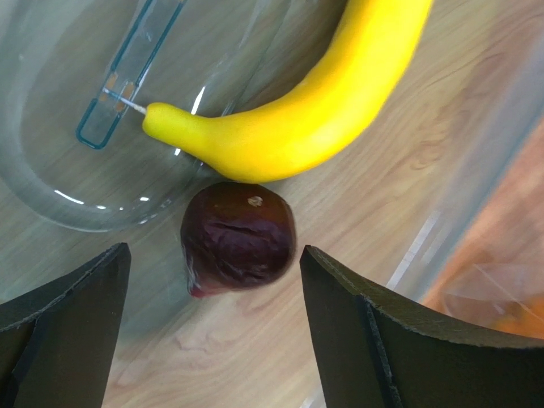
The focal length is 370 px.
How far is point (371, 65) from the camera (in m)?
0.14
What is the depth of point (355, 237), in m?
0.21
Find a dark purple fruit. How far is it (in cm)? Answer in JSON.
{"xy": [238, 224], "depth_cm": 14.9}
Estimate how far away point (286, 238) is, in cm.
15.2
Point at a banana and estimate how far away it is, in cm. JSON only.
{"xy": [264, 143], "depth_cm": 14.7}
